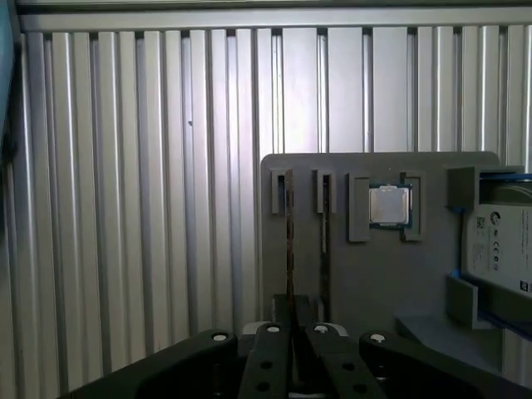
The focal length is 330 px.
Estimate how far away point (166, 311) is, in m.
0.29
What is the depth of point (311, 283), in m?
0.28
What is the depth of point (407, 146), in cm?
28.6
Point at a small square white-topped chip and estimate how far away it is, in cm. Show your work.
Location: (388, 199)
Endpoints: (389, 185), (389, 225)
Apparent size = 225 - 185 = 40 px
Actual size ≈ 3.3 cm
Distance from the camera = focal length · actual size / apparent size = 330 · 3.3 / 40 = 27.2 cm
